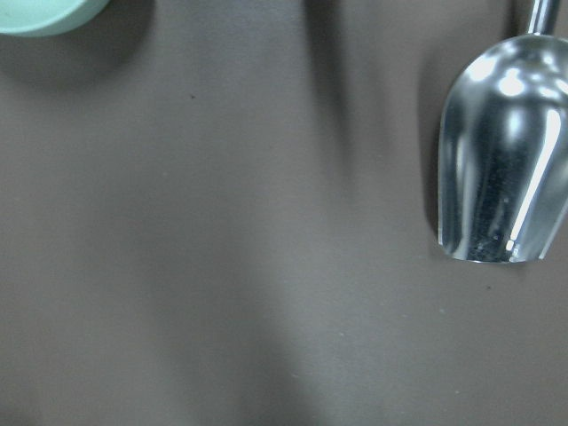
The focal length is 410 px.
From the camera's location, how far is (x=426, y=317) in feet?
0.990

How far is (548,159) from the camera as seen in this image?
261mm

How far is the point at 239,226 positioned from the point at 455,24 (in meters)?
0.206

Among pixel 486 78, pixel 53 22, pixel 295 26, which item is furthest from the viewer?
pixel 295 26

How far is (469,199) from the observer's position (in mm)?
269

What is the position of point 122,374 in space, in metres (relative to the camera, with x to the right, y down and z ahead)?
(-0.123, 0.124, 0.310)

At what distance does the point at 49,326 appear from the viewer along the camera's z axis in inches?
12.10

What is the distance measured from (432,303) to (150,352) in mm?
213

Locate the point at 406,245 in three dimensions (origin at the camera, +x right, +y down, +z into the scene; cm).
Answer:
(8.7, 2.4, 29.7)

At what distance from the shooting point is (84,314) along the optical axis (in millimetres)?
306

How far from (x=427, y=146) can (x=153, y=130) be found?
194 mm

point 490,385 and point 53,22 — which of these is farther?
point 490,385

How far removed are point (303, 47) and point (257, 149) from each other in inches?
3.04

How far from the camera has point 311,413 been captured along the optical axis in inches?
12.22

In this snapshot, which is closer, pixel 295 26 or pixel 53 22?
pixel 53 22

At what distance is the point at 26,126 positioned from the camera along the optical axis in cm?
29.3

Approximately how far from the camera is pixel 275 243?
0.978 ft

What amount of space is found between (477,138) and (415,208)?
0.202 feet

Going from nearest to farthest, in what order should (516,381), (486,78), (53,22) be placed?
(53,22) < (486,78) < (516,381)

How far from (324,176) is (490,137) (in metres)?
0.110

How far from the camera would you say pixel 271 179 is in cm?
29.4

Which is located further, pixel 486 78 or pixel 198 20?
pixel 198 20

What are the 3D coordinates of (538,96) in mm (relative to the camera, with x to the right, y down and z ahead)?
(158, -72, 255)
